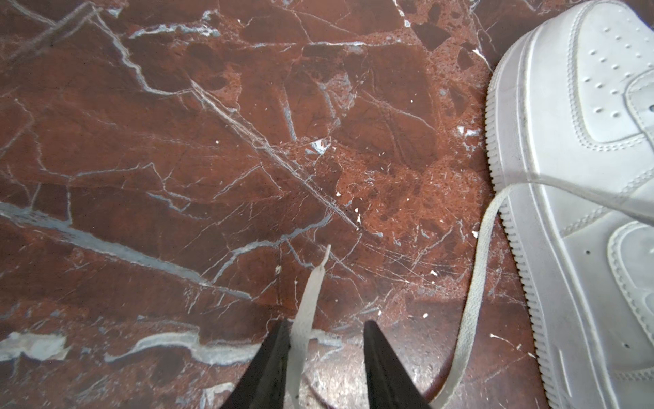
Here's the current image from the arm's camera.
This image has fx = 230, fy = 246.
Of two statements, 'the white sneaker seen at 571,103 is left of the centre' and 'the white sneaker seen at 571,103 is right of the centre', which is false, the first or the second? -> the first
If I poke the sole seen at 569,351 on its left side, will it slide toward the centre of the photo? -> no
